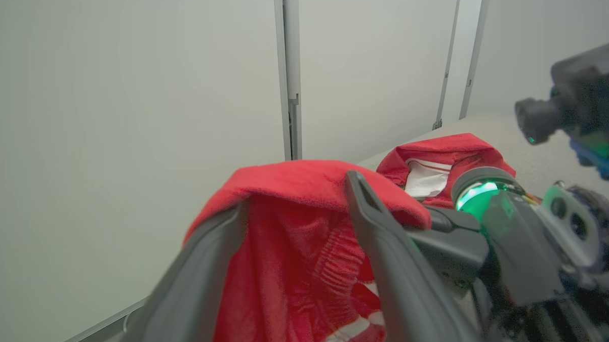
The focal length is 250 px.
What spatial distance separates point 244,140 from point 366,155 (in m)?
0.597

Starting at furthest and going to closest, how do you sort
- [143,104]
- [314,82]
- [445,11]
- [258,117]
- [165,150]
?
1. [445,11]
2. [314,82]
3. [258,117]
4. [165,150]
5. [143,104]

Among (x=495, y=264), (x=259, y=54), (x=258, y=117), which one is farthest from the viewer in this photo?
(x=258, y=117)

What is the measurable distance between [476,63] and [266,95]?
3.776 feet

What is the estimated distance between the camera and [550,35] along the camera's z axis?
90.7 cm

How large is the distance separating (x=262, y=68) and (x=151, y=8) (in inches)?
10.48

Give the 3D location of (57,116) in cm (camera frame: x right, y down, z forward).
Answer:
(-42.5, -9.3, 40.9)

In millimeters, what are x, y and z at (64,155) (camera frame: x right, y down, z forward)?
(-433, -28, 432)

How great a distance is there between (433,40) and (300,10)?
78.1cm

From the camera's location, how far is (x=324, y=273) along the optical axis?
0.377 feet

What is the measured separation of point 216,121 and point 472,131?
0.768 meters

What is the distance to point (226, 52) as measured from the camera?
560 mm

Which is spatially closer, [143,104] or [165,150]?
[143,104]

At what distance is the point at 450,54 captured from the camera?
4.112ft

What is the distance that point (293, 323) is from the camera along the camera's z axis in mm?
117

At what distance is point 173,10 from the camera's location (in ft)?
1.531

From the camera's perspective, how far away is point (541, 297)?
0.080m

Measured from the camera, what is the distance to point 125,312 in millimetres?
604

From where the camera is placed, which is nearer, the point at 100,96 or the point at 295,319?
the point at 295,319

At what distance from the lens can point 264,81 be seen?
0.650 metres

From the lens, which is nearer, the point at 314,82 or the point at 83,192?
the point at 83,192

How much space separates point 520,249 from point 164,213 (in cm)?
65.0

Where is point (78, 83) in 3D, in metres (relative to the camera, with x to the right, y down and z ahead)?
(-0.393, -0.152, 0.411)
